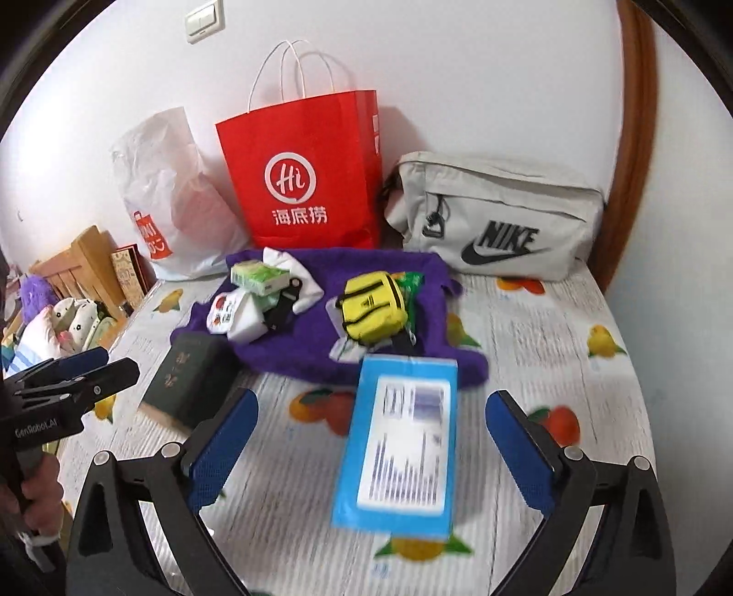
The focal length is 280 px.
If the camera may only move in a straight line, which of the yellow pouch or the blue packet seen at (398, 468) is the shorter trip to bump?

the blue packet

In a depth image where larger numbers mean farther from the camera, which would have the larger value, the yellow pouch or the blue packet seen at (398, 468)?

the yellow pouch

